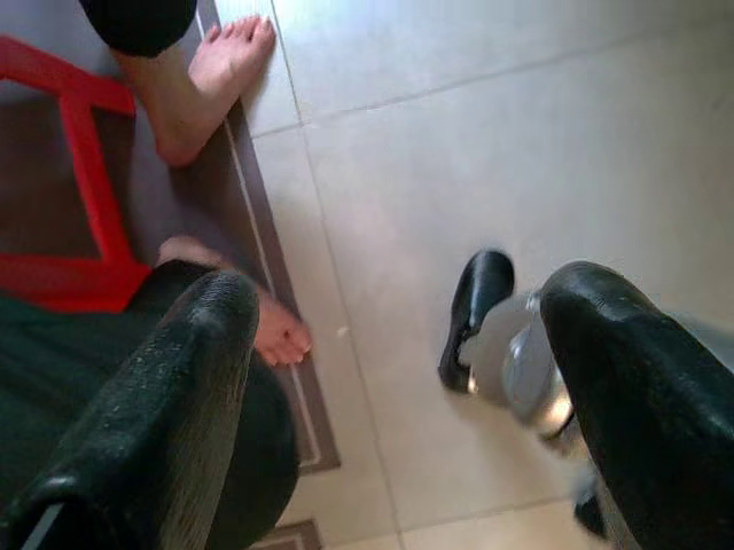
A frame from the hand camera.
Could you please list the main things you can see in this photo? There are two bare feet, dark trousers, part of a red piece of furniture, a tiled floor, a black and silver object, and two black gripper fingers.
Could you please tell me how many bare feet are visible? Two bare feet.
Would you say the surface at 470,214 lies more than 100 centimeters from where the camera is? No
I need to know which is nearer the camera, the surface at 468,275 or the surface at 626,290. The surface at 626,290
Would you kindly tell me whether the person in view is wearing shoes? No, the person's feet are bare.
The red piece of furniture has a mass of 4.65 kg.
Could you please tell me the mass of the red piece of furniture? 4.65 kg.
